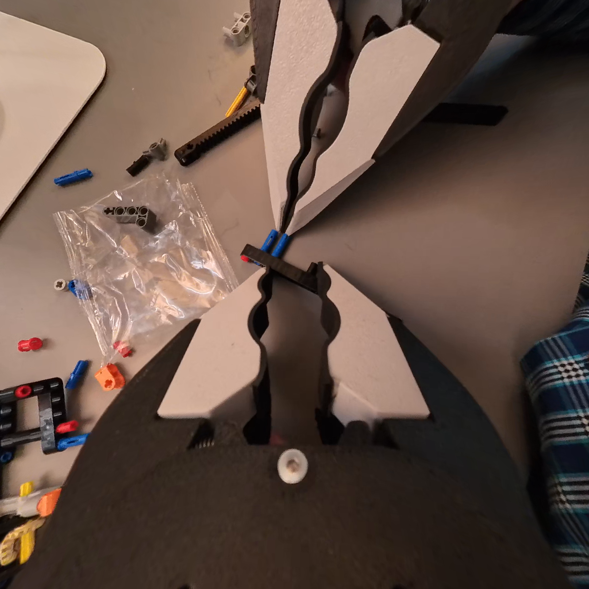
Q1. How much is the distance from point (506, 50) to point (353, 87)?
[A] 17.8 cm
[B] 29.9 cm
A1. [A]

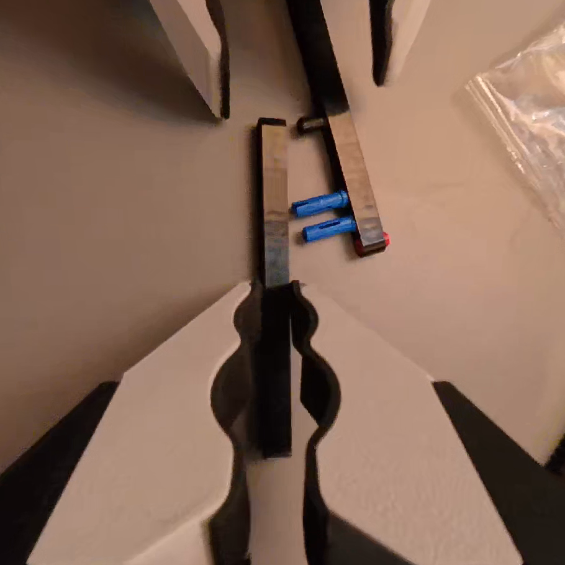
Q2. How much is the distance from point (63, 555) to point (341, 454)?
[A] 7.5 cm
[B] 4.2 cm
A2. [B]

